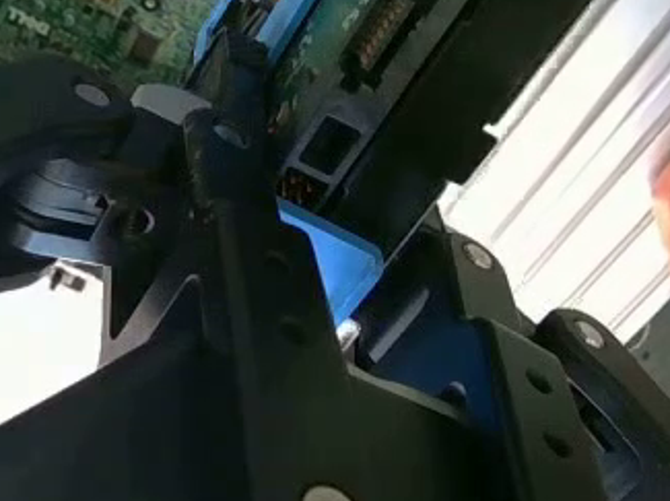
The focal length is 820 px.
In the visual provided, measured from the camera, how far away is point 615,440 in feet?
0.379

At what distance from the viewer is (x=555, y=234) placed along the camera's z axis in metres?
0.579

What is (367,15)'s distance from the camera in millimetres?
118

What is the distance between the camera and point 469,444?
0.095 metres

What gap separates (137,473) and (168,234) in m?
0.048

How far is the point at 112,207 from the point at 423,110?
4.7 cm

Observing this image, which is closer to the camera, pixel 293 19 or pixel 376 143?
pixel 376 143

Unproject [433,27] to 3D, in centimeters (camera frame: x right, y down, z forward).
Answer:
(1.4, -3.1, 11.4)

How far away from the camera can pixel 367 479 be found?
0.245 feet

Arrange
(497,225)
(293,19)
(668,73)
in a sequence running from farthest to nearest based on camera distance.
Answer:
1. (497,225)
2. (668,73)
3. (293,19)

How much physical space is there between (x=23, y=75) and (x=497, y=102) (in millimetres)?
66

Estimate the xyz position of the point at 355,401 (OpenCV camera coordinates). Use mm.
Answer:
(2, 15, 82)

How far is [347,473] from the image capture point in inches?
2.91

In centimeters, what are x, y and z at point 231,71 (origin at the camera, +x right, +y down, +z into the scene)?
(-1.8, -3.2, 14.3)

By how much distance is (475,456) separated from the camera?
9.4cm

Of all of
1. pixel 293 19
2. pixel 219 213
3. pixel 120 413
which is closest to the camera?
pixel 120 413

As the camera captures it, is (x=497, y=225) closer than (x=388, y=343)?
No

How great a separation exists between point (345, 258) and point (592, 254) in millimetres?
495

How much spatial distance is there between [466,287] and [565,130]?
0.437 m

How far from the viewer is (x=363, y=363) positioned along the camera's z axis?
0.436 ft

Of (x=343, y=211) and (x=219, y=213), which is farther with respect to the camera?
(x=343, y=211)

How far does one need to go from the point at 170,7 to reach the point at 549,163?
264 millimetres

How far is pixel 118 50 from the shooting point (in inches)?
18.84
